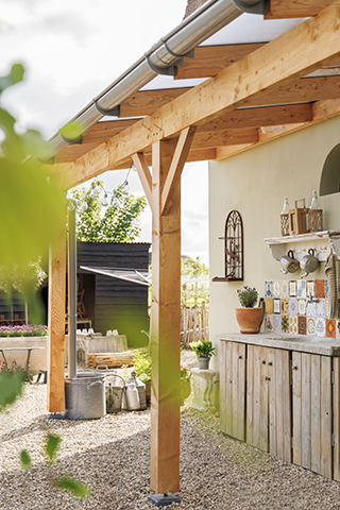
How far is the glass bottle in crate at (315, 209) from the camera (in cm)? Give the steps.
Edges: (315, 190), (315, 232)
True size ≈ 39.6 cm
Size in pixels = 232 - 190 = 42 px
Focal length ≈ 530 px
Depth = focal length × true size / size in pixels = 530 × 39.6 / 42 = 499.7 cm
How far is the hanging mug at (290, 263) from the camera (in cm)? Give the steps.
Edges: (290, 249), (290, 273)
True size ≈ 24.1 cm
Size in pixels = 273 - 249 = 24 px
Depth = focal length × true size / size in pixels = 530 × 24.1 / 24 = 532.2 cm
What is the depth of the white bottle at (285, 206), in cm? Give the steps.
Edges: (286, 197), (283, 214)
True size ≈ 18.2 cm
Size in pixels = √((286 - 283)² + (214 - 197)²) = 17 px
Depth = focal length × true size / size in pixels = 530 × 18.2 / 17 = 567.4 cm
